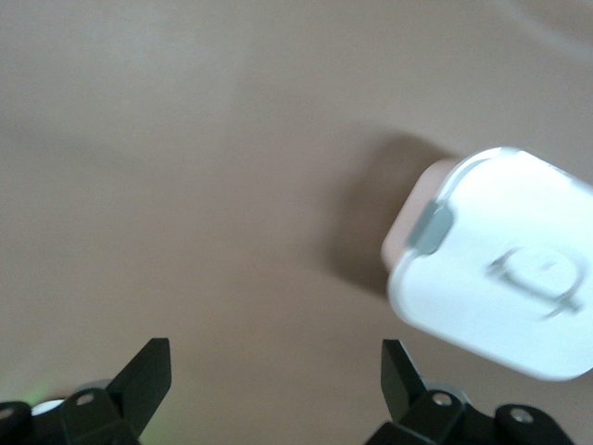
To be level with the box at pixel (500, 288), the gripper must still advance 8 in.
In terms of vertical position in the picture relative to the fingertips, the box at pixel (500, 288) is further up.
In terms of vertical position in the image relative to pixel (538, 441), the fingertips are further up.
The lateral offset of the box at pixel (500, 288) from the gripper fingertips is 9 in right.
